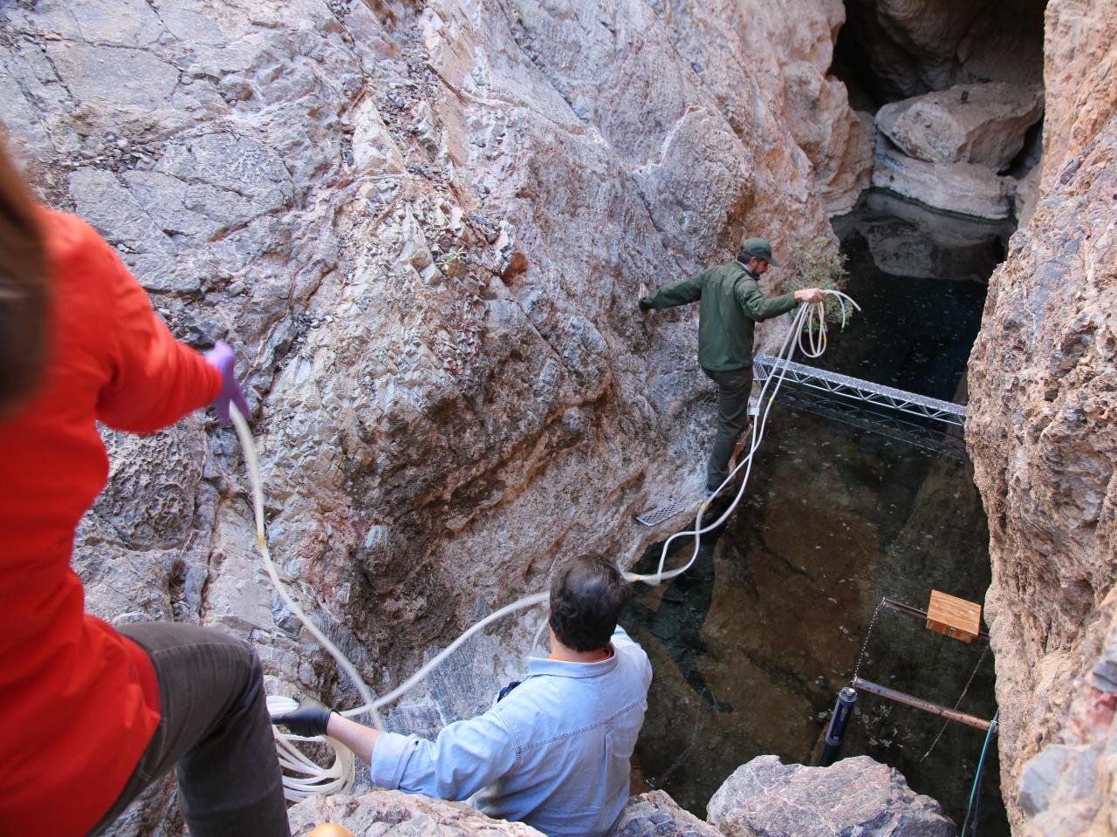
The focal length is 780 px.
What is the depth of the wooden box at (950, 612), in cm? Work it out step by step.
Edges: (927, 609), (980, 628)
Real size ≈ 27.0 cm
Size in pixels = sqrt((980 - 927)^2 + (628 - 609)^2) = 56 px
Distance = focal length * real size / size in pixels = 780 * 27.0 / 56 = 376.1 cm
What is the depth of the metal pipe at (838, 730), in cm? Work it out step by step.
Edges: (851, 685), (825, 766)
Real size ≈ 39.6 cm
Size in pixels = sqrt((851 - 825)^2 + (766 - 685)^2) = 85 px
Distance = focal length * real size / size in pixels = 780 * 39.6 / 85 = 363.4 cm
